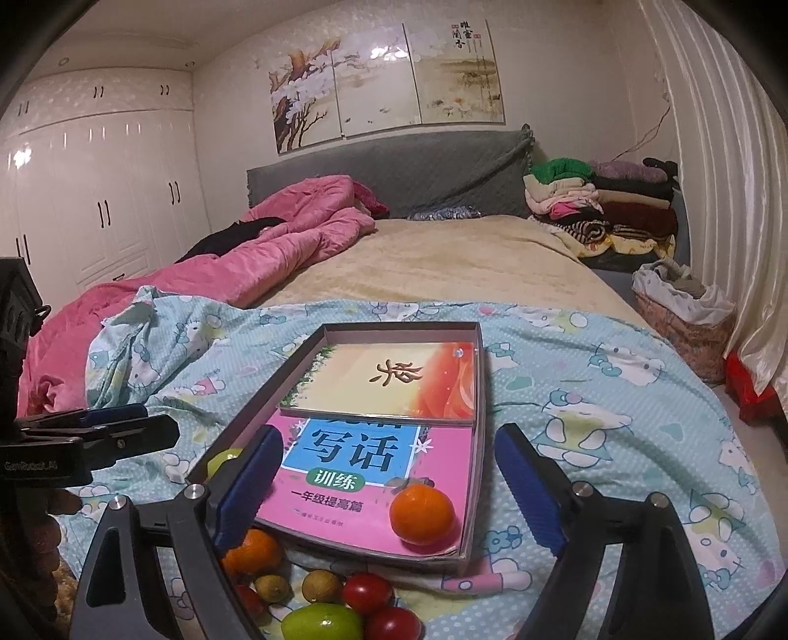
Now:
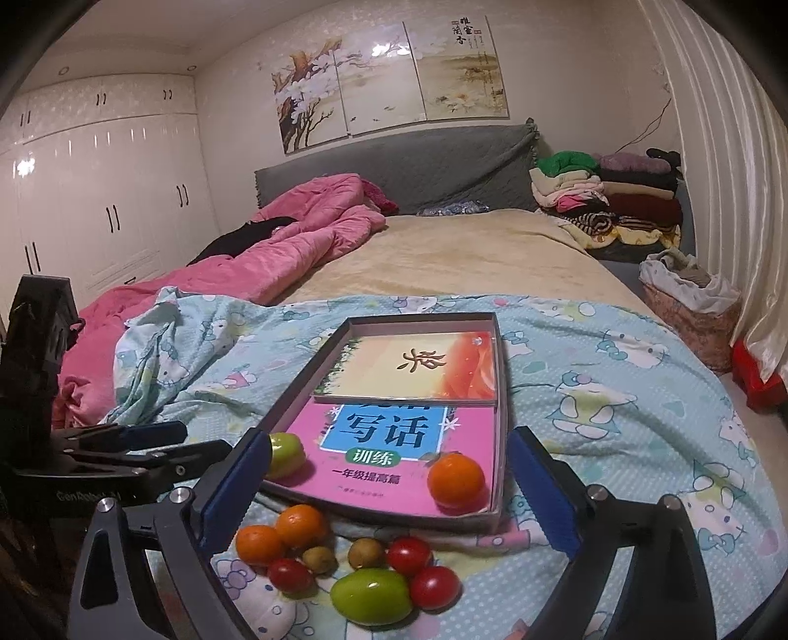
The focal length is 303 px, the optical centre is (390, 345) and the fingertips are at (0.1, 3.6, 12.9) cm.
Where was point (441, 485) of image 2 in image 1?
[406, 519]
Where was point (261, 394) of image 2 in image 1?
[227, 403]
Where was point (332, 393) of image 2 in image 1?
[298, 406]
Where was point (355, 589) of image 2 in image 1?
[307, 624]
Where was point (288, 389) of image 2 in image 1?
[253, 399]
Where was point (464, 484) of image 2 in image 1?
[431, 519]
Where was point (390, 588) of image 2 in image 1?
[343, 628]
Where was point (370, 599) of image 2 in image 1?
[322, 638]
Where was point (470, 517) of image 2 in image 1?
[435, 559]
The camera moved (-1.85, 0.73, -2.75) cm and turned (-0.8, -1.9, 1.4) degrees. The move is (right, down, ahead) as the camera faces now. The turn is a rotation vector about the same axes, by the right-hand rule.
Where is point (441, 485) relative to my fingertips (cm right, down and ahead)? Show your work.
Match in image 1: (406, 519)
Lens distortion: too large to triangulate
Estimated depth ≈ 18.6 cm
Right of the camera ≈ 3.4 cm
Down from the camera ≈ 9.4 cm
From the fingertips = (right, down, depth) − fingertips = (3.4, 9.4, 18.6) − (0.1, 3.6, 12.9) = (3.3, 5.8, 5.7) cm
Between the fingers? no
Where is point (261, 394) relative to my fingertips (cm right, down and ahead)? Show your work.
Match in image 1: (227, 403)
Lens distortion: too large to triangulate
Estimated depth ≈ 34.0 cm
Right of the camera ≈ -15.6 cm
Down from the camera ≈ 5.9 cm
From the fingertips = (right, down, depth) − fingertips = (-15.6, 5.9, 34.0) − (0.1, 3.6, 12.9) = (-15.7, 2.3, 21.1) cm
Between the fingers? no
